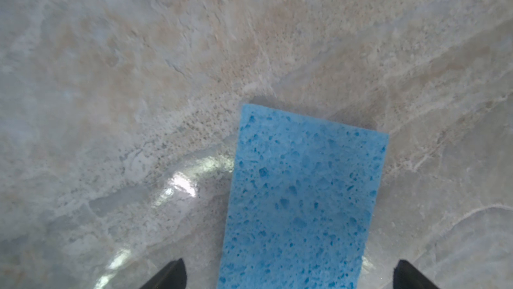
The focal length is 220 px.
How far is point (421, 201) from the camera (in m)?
0.13
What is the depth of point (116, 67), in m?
0.10
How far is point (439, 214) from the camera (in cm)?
13.3
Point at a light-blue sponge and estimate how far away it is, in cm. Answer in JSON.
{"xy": [303, 217], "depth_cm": 10.9}
